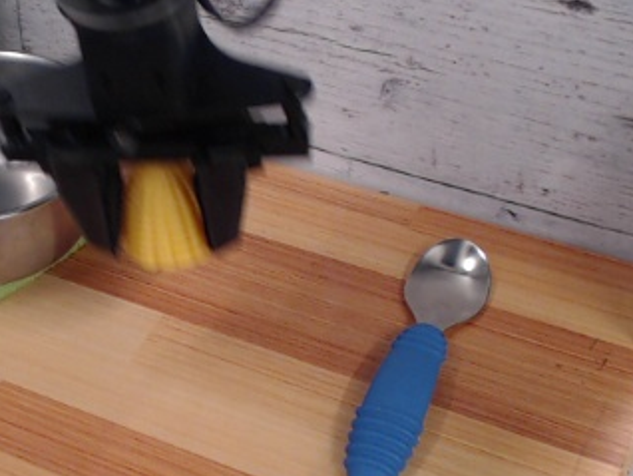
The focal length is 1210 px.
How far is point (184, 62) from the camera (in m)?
0.364
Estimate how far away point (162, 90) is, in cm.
36.0
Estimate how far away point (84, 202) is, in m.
0.400
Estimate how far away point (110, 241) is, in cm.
41.9
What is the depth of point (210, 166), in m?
0.380
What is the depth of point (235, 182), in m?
0.385
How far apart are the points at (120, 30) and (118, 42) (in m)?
0.015
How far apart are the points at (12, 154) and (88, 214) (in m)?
0.032
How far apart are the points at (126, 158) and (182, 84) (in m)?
0.042
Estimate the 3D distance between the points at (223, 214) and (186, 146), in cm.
2.7
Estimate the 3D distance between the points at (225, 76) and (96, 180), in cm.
5.4
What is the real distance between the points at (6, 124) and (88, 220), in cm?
4.3
